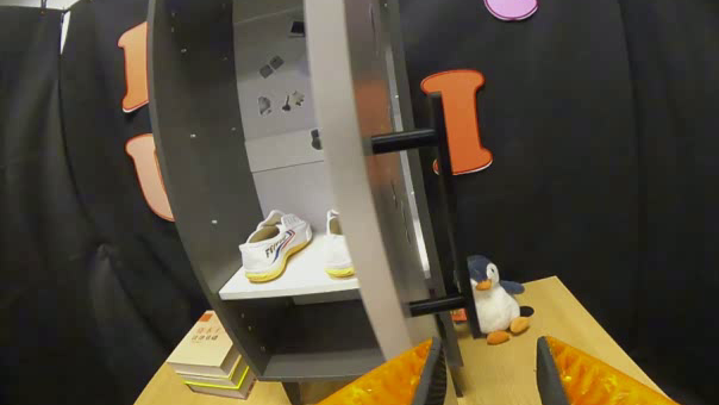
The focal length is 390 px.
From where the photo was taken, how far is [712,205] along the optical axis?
2.111 ft

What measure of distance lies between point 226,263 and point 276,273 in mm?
112

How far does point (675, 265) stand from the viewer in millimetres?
790

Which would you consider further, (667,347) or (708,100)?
(667,347)

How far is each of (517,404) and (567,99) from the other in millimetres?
806

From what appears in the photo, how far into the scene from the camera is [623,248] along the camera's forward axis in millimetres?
911

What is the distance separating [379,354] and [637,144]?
0.881 metres

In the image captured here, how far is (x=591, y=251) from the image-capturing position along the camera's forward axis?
933 mm

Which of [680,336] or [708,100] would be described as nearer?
[708,100]

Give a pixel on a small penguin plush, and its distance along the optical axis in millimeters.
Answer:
(494, 304), 756 millimeters

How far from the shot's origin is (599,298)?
96.8cm

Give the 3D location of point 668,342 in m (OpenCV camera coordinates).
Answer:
(0.879, 0.523, 0.834)

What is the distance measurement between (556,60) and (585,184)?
0.382 meters

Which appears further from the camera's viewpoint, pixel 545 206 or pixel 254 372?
pixel 545 206

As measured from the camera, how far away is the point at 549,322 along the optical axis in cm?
75.5

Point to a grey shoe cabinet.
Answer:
[197,130]

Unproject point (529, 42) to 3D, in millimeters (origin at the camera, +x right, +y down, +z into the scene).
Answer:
(391, -455, 814)

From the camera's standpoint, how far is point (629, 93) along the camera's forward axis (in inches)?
31.38

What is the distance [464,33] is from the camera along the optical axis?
2.742ft
